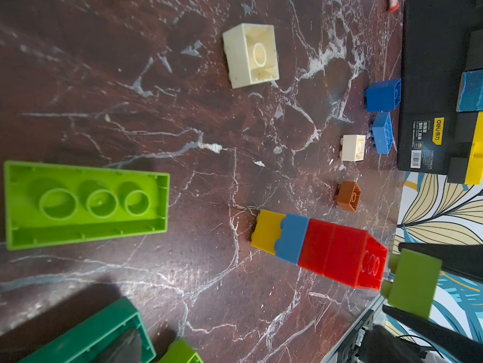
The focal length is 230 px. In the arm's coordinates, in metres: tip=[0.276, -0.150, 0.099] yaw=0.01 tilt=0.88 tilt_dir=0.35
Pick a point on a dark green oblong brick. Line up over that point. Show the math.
Dark green oblong brick: pixel (60, 356)
Going straight down, the gripper lands at: (157, 269)
Offset right in the image ≈ -0.053 m
Offset up in the image ≈ -0.011 m
Image right, in the arm's axes = (cos(yaw), sin(yaw)) = (cos(0.01), sin(0.01)) = (1.000, 0.010)
Image up, in the arm's axes = (-sin(yaw), cos(yaw)) = (-0.010, 1.000)
Move = offset right · image right + offset up · image up = -0.053 · (1.000, 0.010) + (-0.011) · (-0.010, 1.000) = (-0.053, -0.012) m
Goal = tip + move = (0.276, -0.150) + (-0.053, -0.012) = (0.223, -0.162) m
Distance to move = √((-0.053)² + (-0.012)²) = 0.054 m
Lined up before the move (within 0.02 m)? 0.054 ≥ 0.02, so no
